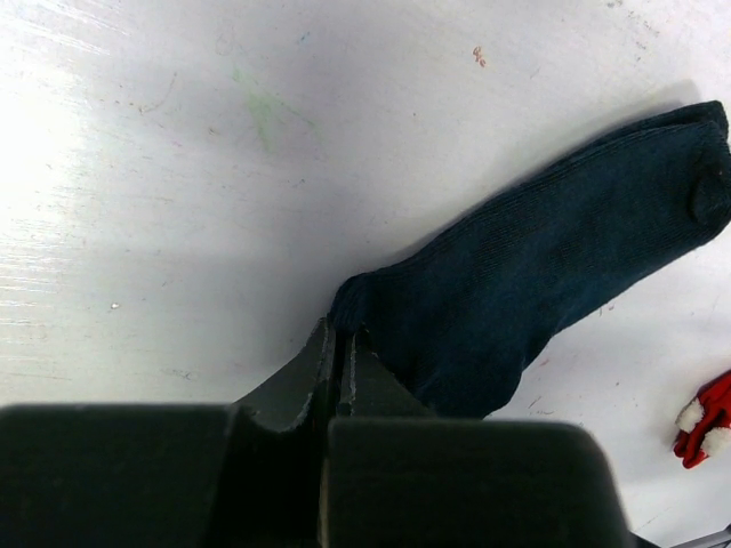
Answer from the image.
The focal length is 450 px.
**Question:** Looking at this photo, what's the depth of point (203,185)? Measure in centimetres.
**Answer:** 11.6 centimetres

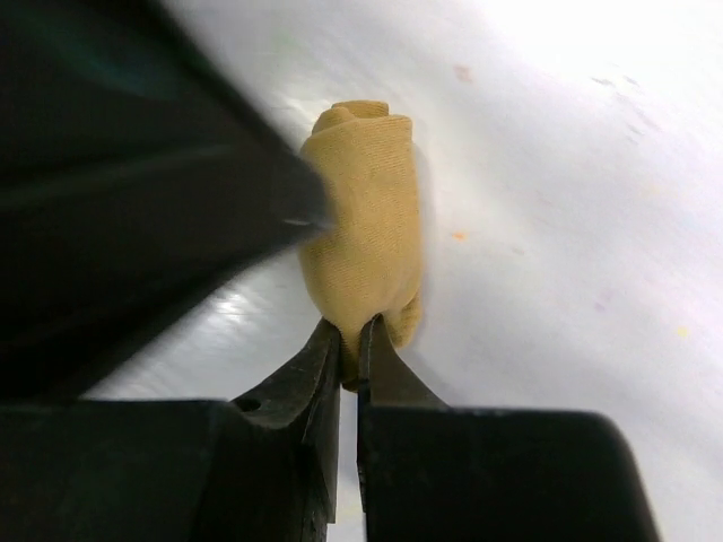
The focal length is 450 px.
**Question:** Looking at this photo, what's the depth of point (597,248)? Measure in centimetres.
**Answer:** 15.8 centimetres

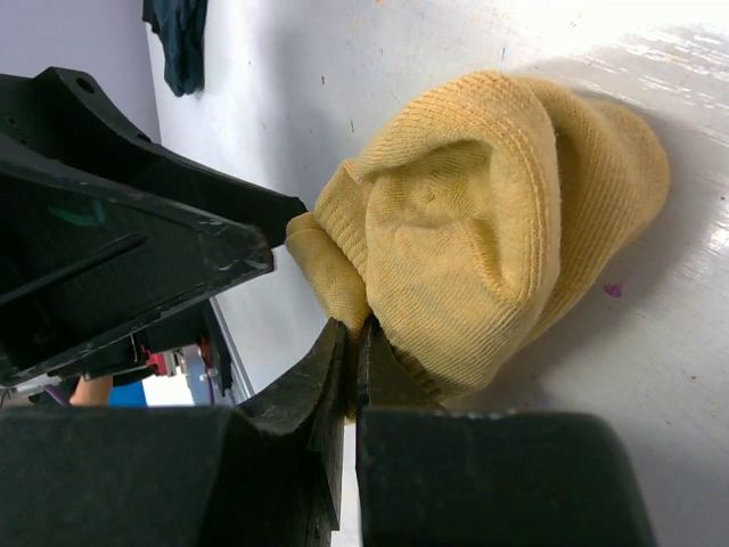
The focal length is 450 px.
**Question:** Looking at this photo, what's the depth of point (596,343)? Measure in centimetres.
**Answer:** 8.2 centimetres

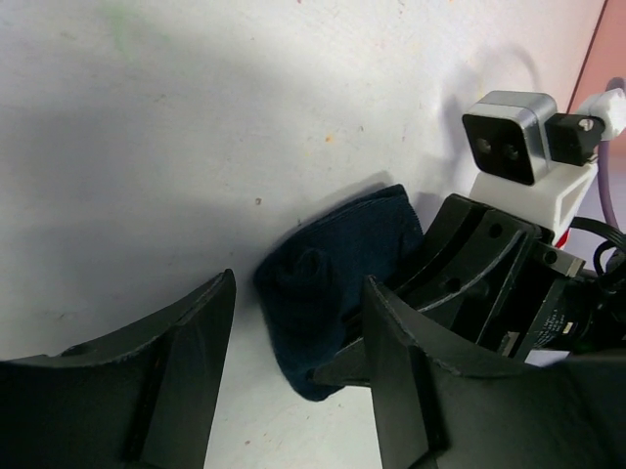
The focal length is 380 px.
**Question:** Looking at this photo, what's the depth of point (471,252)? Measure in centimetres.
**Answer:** 18.6 centimetres

